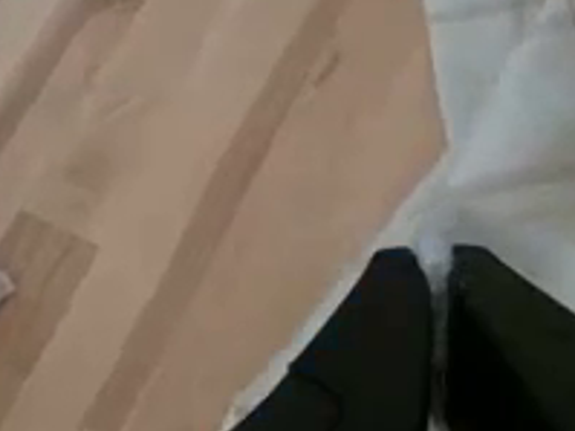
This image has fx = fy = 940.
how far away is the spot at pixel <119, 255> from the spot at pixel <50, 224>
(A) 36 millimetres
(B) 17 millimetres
(A) 36 millimetres
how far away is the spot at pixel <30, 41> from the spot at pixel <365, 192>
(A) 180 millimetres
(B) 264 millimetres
(A) 180 millimetres
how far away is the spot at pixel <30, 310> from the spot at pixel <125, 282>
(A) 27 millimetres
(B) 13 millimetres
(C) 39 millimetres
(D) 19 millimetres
(C) 39 millimetres
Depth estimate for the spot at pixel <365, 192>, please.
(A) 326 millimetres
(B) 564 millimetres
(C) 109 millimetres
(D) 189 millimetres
(A) 326 millimetres
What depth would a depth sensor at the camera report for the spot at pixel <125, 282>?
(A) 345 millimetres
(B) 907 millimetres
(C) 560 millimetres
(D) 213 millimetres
(A) 345 millimetres
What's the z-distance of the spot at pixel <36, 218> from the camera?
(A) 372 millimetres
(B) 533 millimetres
(A) 372 millimetres
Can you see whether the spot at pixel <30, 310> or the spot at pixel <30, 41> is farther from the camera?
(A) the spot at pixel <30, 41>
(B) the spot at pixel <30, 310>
(A) the spot at pixel <30, 41>
